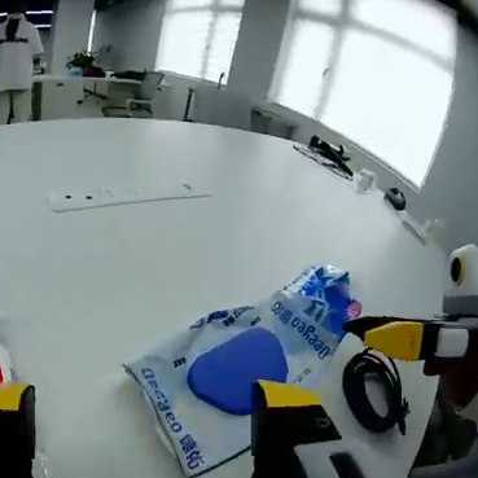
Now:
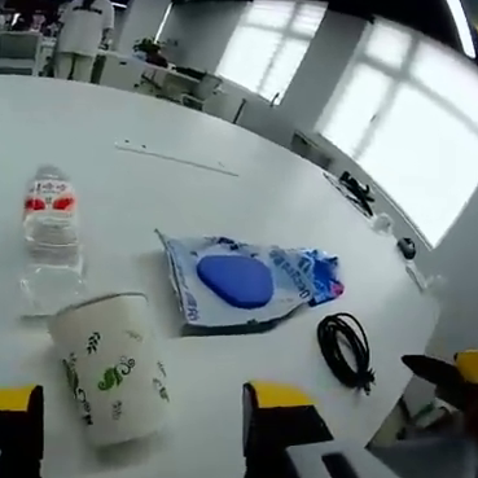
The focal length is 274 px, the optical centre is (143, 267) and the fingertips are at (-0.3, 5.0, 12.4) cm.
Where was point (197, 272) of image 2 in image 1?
[189, 387]
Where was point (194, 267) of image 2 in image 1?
[185, 381]
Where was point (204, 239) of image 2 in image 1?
[189, 330]
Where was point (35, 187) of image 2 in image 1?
out of view
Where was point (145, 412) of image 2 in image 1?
out of view
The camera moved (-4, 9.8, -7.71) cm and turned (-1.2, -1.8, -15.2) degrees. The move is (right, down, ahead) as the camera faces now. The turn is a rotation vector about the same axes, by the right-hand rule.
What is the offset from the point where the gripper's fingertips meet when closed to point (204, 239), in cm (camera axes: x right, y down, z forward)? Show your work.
In image 1: (189, 330)
Lens distortion: small
Without the rotation = (189, 330) rotated by (1.2, 1.8, 15.2) degrees = (180, 335)
Disparity in y = 335 − 239 = 96 px
Pixels from centre = 335 − 267 = 68 px
Depth = (focal length × move down − pixels from centre × move ahead) / disparity = (274 × 9.8 − 68 × (-7.71)) / 96 = (2685.2 − (-524.28)) / 96 = 3209.48 / 96 = 33.4 cm
Right of the camera = (x − centre x) × depth / focal length = (204 − 143) × 33.4 / 274 = 7.4 cm
Down from the camera = (y − centre y) × depth / focal length = (239 − 267) × 33.4 / 274 = -3.4 cm
Offset = (right, down, depth) − fingertips = (7.4, -3.4, 33.4) − (-0.3, 5.0, 12.4) = (7.7, -8.4, 21.0) cm
If I closed now, would that point be between the fingertips? no
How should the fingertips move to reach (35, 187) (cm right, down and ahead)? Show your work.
In image 1: out of view, so can't triangulate
Estimated depth ≈ 22.6 cm
Right of the camera ≈ -9.7 cm
Down from the camera ≈ -7.2 cm
Offset = (right, down, depth) − fingertips = (-9.7, -7.2, 22.6) − (-0.3, 5.0, 12.4) = (-9.4, -12.2, 10.2) cm
If I closed now, would that point be between the fingertips? no
